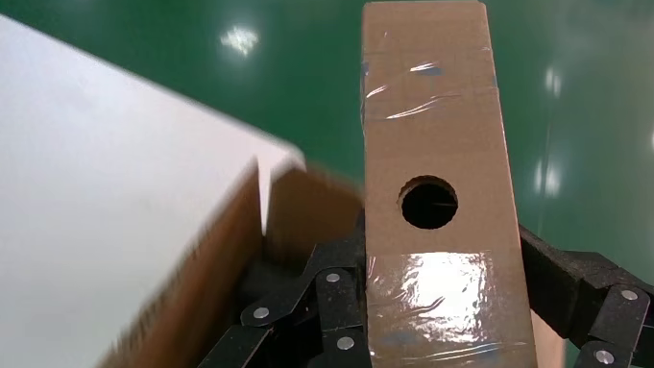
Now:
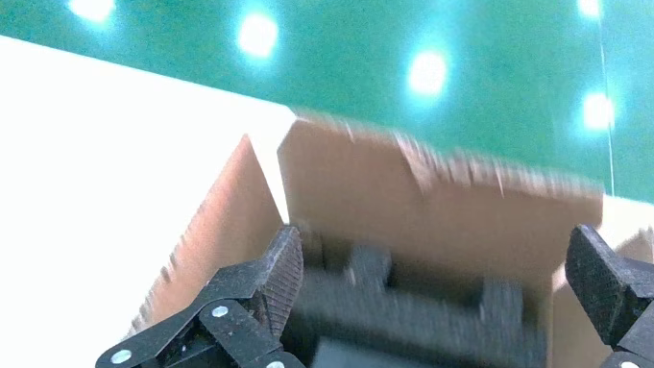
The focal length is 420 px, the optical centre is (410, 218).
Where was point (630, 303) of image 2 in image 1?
on the gripper
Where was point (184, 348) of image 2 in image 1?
on the gripper
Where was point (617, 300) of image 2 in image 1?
on the gripper
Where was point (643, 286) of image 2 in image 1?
on the gripper
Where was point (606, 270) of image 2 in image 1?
on the gripper
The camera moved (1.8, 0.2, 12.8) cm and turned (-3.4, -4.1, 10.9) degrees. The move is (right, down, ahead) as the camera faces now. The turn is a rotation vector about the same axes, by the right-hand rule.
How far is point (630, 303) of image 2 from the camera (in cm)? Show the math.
In image 1: it moves with the camera, so can't triangulate
Estimated depth ≈ 10.8 cm
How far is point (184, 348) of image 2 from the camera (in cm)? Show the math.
In image 1: it moves with the camera, so can't triangulate
Estimated depth ≈ 9.4 cm
